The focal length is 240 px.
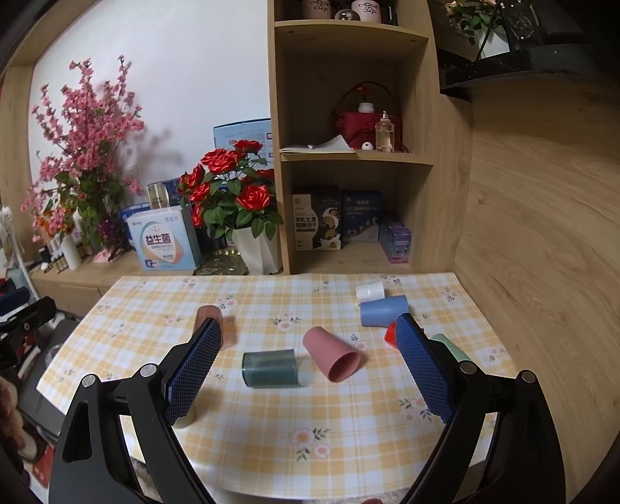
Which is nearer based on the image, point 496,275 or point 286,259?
point 496,275

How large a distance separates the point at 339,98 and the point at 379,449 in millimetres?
1003

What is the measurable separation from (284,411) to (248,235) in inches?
18.64

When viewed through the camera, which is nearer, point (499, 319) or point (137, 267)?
point (499, 319)

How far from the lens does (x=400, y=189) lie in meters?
0.824

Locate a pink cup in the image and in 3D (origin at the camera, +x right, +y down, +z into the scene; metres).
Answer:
(334, 359), at (0.047, 0.167, 0.370)

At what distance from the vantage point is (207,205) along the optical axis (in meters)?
0.583

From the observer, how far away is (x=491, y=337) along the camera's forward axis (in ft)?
1.416

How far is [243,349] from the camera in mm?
476

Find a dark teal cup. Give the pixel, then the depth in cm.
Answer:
(270,367), 36.8 cm

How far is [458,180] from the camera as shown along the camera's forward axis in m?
0.556

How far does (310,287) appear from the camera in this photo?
2.206 feet

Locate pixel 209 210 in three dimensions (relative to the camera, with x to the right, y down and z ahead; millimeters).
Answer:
(-244, -120, 567)

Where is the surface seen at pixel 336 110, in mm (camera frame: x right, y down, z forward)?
(105, -507, 713)

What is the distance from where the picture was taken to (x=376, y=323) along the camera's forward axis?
1.638 feet

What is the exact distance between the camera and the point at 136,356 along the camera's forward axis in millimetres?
430

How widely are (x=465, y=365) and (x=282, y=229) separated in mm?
602

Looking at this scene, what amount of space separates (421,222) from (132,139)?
1310 millimetres
